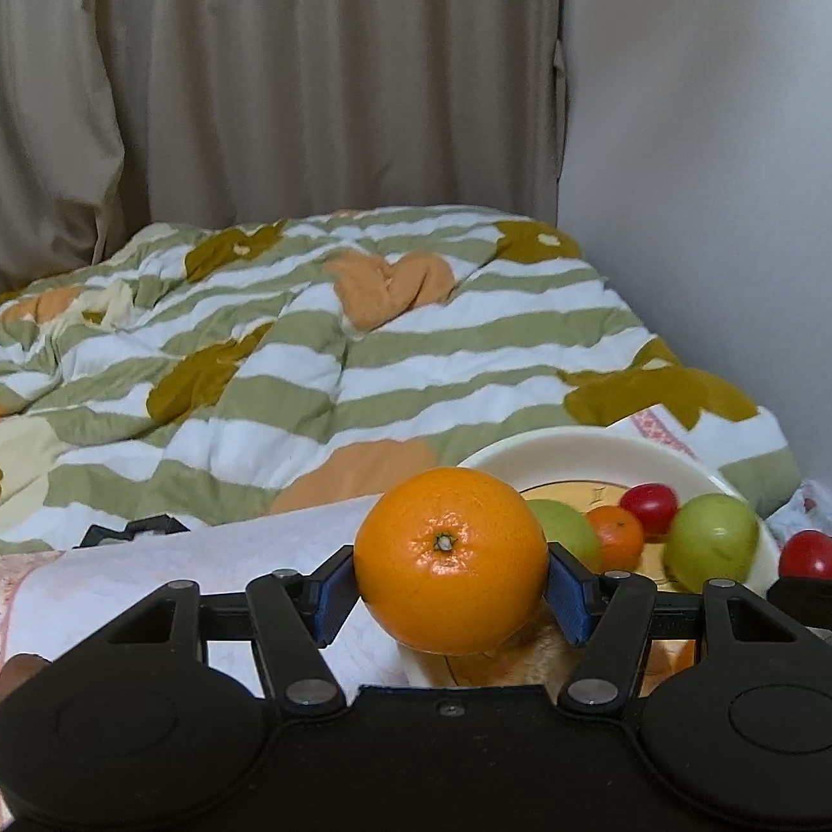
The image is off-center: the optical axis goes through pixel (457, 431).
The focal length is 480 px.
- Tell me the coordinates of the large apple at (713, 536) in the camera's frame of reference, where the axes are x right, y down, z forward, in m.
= (0.124, 0.042, 0.201)
